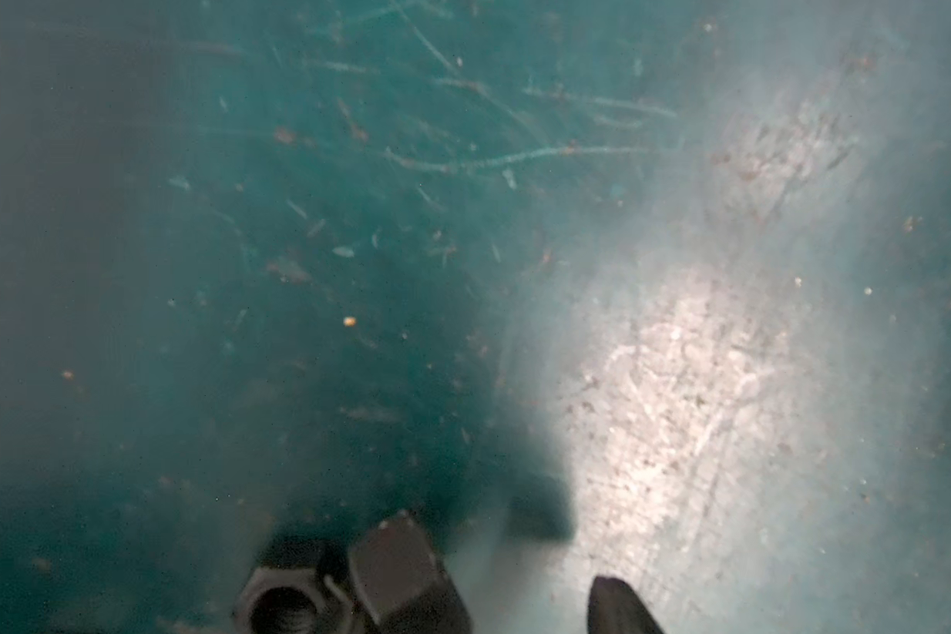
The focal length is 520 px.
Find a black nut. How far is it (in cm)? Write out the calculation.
Pixel: (398, 578)
Opposite edges: (370, 617), (449, 577)
Size in the image = √((449 − 370)² + (617 − 577)²) = 89 px
Real size ≈ 1.4 cm
Depth = focal length × real size ÷ size in the image = 520 × 1.4 ÷ 89 = 8.2 cm
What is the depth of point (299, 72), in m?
0.082
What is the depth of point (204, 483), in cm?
9.6
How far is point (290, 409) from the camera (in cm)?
9.4
